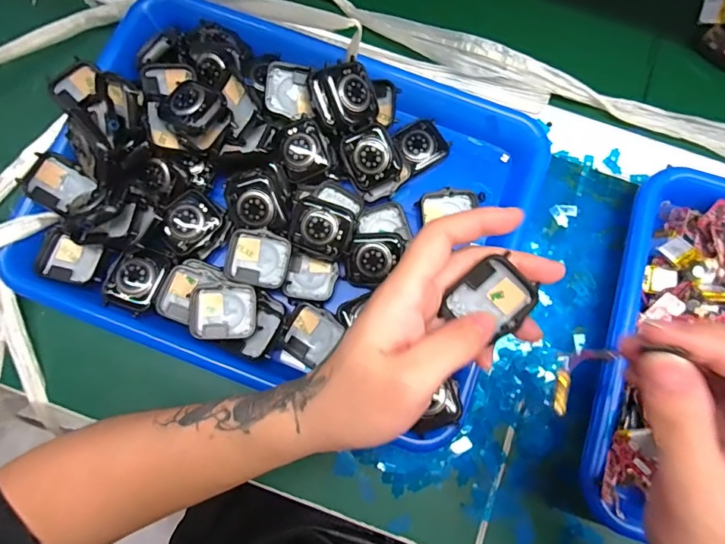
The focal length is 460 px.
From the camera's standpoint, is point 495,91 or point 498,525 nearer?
point 498,525

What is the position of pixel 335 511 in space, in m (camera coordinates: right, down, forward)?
(-0.018, 0.162, 0.309)

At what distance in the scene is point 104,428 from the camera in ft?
0.896

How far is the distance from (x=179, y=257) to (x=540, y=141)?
10.60 inches

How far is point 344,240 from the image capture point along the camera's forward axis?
1.038 feet

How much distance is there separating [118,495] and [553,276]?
10.30 inches

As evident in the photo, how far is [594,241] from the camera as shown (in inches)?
13.74

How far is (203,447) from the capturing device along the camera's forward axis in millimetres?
242

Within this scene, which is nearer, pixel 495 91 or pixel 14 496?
pixel 14 496

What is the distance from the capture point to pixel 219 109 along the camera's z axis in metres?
0.308

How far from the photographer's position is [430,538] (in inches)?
12.08

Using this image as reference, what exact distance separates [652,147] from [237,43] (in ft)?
1.094

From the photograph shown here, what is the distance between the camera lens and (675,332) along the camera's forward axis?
0.172 meters

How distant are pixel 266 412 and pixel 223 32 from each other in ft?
0.927

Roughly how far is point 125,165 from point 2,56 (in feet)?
0.473

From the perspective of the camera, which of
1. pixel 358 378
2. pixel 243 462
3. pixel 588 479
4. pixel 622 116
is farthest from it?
pixel 622 116

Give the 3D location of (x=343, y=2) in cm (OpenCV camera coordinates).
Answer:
(-1.6, -22.3, 38.0)

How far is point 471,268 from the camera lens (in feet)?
0.788

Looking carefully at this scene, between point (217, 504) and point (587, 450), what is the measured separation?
0.352m

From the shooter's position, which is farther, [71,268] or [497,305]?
[71,268]

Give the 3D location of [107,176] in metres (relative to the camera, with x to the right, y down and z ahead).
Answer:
(-0.174, -0.065, 0.313)

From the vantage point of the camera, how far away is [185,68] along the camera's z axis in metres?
0.323

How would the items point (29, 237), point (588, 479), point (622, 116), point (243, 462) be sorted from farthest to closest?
point (622, 116), point (29, 237), point (588, 479), point (243, 462)
